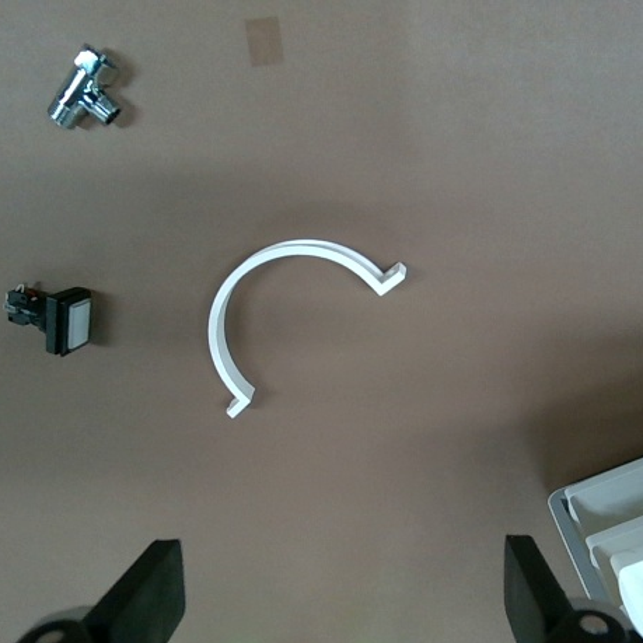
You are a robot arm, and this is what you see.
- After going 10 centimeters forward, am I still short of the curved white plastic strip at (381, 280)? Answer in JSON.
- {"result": true}
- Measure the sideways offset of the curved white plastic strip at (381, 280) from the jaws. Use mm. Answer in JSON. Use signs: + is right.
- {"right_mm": 10}
